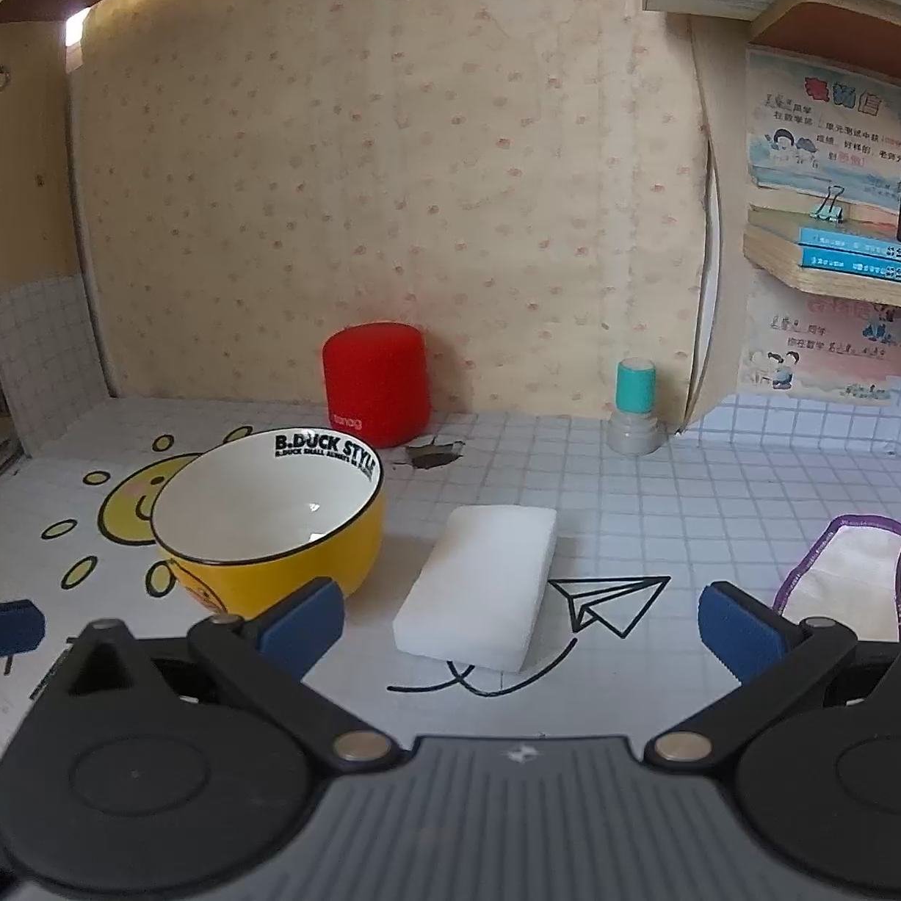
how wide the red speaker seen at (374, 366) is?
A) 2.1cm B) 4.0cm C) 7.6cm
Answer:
C) 7.6cm
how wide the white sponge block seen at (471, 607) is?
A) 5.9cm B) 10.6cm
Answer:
A) 5.9cm
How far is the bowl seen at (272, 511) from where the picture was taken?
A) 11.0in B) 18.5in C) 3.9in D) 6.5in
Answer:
A) 11.0in
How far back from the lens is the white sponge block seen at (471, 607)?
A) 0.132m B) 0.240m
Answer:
B) 0.240m
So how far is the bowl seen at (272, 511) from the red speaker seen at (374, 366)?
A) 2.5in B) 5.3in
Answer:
B) 5.3in
